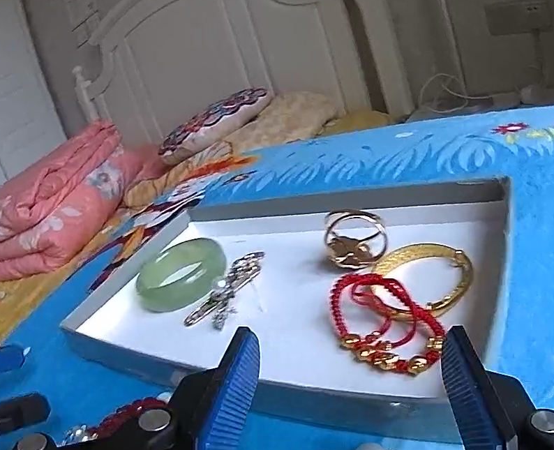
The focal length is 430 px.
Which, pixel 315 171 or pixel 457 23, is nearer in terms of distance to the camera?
pixel 315 171

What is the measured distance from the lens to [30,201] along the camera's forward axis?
1.066 m

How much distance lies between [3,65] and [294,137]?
1.899 m

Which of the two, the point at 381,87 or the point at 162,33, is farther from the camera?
the point at 162,33

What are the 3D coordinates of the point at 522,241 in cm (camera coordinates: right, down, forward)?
(14.8, 0.9, 23.1)

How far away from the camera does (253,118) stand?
1209mm

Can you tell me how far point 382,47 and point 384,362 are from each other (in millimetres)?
1098

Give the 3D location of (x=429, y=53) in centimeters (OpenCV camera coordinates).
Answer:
(40.9, -48.3, 107.7)

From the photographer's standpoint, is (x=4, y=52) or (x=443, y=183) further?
(x=4, y=52)

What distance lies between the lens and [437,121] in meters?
0.479

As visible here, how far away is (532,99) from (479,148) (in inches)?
25.85

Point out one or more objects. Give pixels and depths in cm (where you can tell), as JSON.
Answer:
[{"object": "gold ring", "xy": [354, 240]}, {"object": "red cord bracelet", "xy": [386, 331]}, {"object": "green jade bangle", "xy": [181, 275]}, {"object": "white headboard", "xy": [236, 31], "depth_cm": 132.7}, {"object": "folded pink quilt", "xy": [47, 205], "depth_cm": 109.2}, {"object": "gold bangle", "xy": [428, 278]}]

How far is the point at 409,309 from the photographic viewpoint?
19.9cm

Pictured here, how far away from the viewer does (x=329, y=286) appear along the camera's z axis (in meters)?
0.264

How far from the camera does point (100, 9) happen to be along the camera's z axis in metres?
1.663

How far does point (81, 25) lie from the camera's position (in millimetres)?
1783

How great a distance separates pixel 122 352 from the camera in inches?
9.44

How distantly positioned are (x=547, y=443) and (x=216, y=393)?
68 millimetres
